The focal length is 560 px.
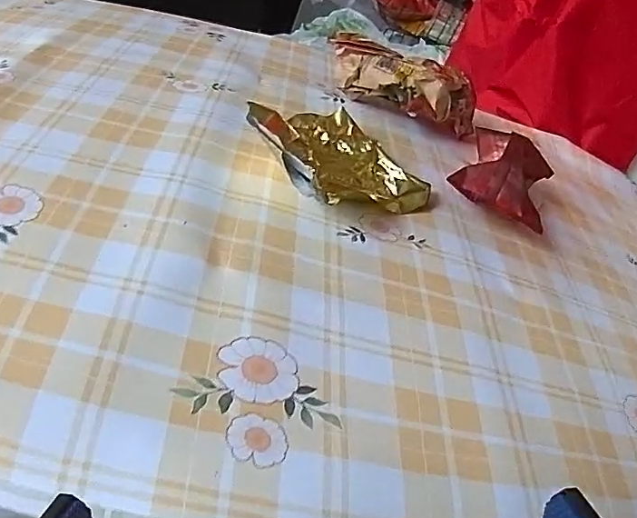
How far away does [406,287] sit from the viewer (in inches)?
13.51

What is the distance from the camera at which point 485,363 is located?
0.312m

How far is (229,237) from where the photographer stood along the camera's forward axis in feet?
1.055

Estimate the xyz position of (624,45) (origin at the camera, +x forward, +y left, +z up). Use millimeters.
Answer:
(618, -397, 292)

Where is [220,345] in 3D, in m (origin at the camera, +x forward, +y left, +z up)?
(0.258, 0.046, -0.040)

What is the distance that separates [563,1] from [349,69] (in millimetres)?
322

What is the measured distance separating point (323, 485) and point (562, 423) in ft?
0.535

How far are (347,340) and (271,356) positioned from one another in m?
0.046

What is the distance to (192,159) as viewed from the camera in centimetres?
37.4

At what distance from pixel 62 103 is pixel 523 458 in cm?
39.7

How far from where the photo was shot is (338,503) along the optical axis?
8.39 inches

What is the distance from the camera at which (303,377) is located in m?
0.260

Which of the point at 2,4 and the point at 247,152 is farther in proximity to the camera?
the point at 2,4

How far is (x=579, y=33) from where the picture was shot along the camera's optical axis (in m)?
0.622

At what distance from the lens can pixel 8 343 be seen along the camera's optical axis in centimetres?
21.7

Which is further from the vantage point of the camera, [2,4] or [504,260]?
[2,4]

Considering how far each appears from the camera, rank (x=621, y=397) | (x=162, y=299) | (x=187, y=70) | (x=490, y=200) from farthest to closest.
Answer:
(x=187, y=70), (x=490, y=200), (x=621, y=397), (x=162, y=299)

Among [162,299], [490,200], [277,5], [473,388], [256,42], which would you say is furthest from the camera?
[277,5]

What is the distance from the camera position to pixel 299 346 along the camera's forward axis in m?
0.275

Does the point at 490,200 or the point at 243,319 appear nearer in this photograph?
the point at 243,319

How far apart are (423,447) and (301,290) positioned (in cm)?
10.8

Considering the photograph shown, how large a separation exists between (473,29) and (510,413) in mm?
818

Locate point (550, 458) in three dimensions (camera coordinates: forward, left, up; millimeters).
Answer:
(271, -127, -105)
